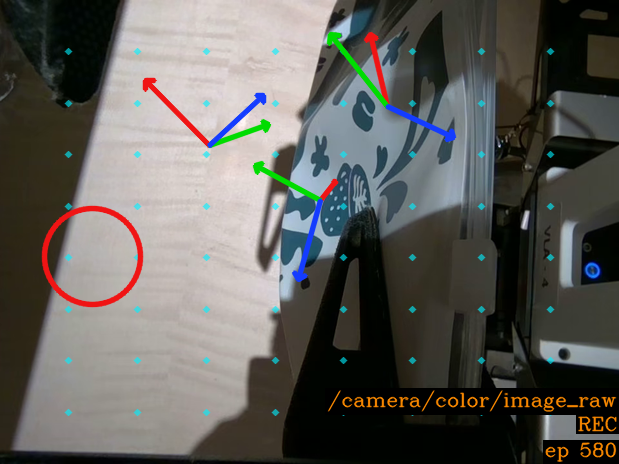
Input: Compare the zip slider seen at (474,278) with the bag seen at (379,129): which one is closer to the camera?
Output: the zip slider
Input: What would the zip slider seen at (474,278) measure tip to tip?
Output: 13 millimetres
